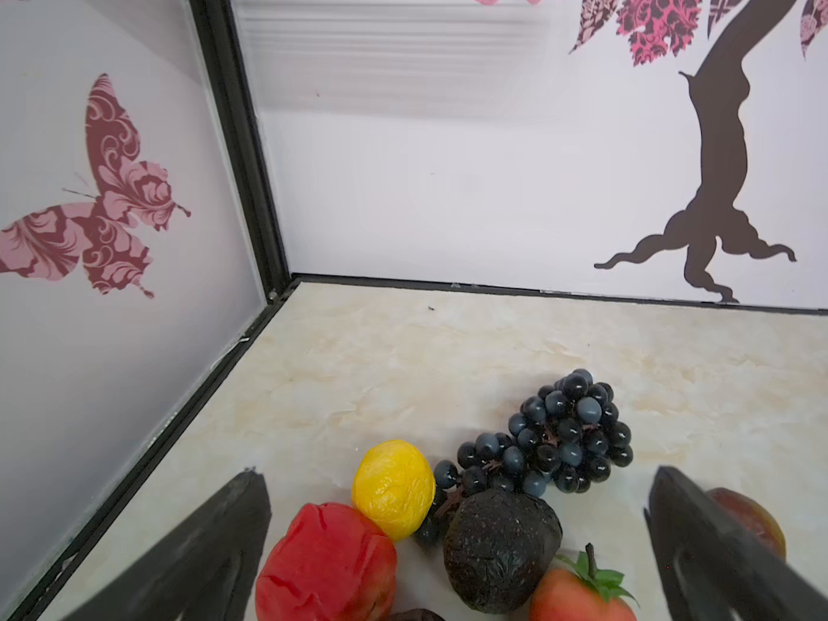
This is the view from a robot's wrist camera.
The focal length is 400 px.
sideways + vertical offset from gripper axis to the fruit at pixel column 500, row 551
right: 1.1 in / down: 5.8 in

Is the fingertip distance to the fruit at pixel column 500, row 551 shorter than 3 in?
no

